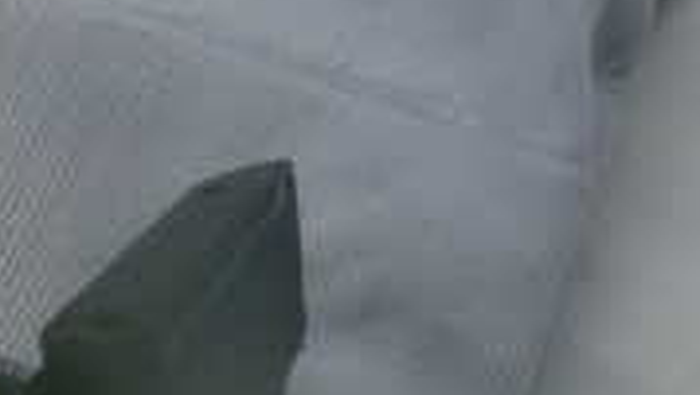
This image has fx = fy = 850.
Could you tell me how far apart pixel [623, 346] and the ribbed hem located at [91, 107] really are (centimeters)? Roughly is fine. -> 9 cm
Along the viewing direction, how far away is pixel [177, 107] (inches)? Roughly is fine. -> 6 in
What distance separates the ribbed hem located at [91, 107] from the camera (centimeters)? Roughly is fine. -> 14 cm
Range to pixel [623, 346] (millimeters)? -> 136 mm
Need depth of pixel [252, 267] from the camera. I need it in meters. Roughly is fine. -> 0.08 m
